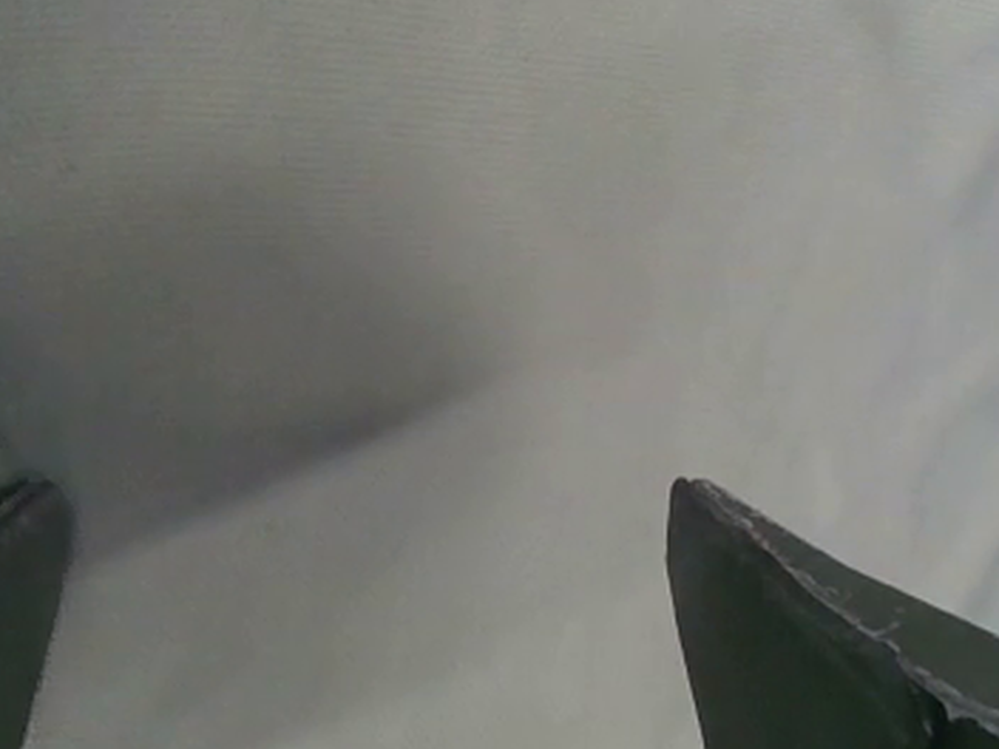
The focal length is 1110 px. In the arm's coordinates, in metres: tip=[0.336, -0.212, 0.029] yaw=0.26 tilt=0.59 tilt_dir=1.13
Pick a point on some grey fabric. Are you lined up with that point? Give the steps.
Grey fabric: at (418, 97)
Spot straight below the gripper: (313, 438)
Error right in the image ~ 0.016 m
Error up in the image ~ 0.049 m
Image right, in the arm's axes = (cos(yaw), sin(yaw)) = (cos(0.26), sin(0.26)) = (0.966, 0.257)
Image up, in the arm's axes = (-sin(yaw), cos(yaw)) = (-0.257, 0.966)
Move = error right * image right + error up * image up = 0.016 * (0.966, 0.257) + 0.049 * (-0.257, 0.966) = (0.003, 0.051) m
Goal = tip + move = (0.336, -0.212) + (0.003, 0.051) = (0.339, -0.161) m
Distance to move = sqrt(0.003**2 + 0.051**2) = 0.051 m
Lined up (within 0.02 m)? 0.051 >= 0.02, so no
